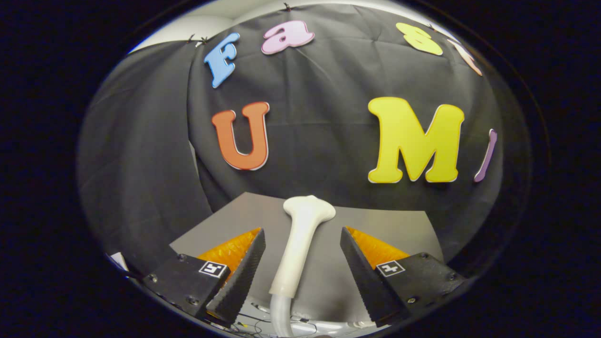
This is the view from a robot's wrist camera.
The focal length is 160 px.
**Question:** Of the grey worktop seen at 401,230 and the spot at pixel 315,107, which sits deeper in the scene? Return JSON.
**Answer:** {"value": "spot at pixel 315,107"}

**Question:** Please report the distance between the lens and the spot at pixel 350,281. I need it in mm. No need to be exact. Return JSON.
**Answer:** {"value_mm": 173}

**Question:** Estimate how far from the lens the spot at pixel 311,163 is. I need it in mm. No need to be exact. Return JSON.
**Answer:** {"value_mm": 546}

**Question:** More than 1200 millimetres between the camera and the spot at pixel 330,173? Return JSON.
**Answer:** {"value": false}

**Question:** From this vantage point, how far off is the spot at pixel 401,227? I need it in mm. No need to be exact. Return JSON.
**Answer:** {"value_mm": 273}

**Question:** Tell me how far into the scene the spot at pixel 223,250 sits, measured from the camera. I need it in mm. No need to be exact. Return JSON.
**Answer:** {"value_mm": 95}

